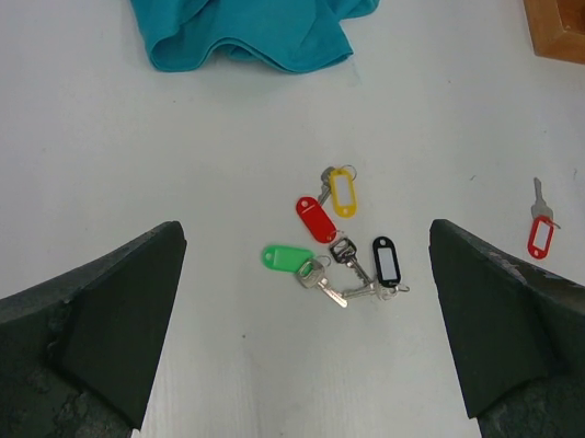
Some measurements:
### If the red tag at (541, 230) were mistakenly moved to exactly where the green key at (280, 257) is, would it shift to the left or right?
left

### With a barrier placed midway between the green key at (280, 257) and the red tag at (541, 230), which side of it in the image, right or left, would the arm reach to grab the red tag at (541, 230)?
right

